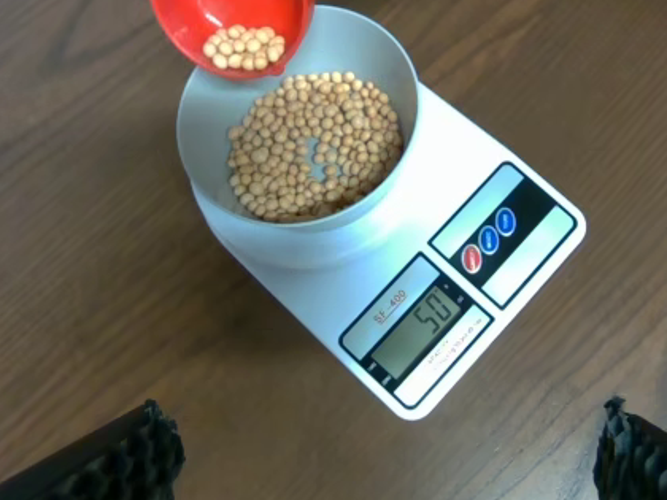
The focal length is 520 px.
Question: For the spot at pixel (156,103) and the spot at pixel (459,334), whose distance to the camera is larger?
Answer: the spot at pixel (156,103)

Question: What's the spatial distance between the spot at pixel (207,15) and the spot at pixel (23,300)?
Answer: 0.234 m

Question: Using depth, how far is the spot at pixel (459,334) from the spot at pixel (156,103)?
Answer: 0.261 m

Question: State how much farther from the camera the spot at pixel (572,86) is than the spot at pixel (207,15).
Answer: 0.093 m

Question: Please give distance of the spot at pixel (35,269) from the spot at pixel (167,118).
Answer: 0.131 m

Question: Please tell me the depth of the spot at pixel (23,300) as seen from the camera.
Answer: 0.351 m

Question: Looking at this photo, what's the depth of the spot at pixel (167,118)?
Answer: 0.369 m

Question: How far back from the lens is the spot at pixel (35,269)?
Answer: 0.356 m

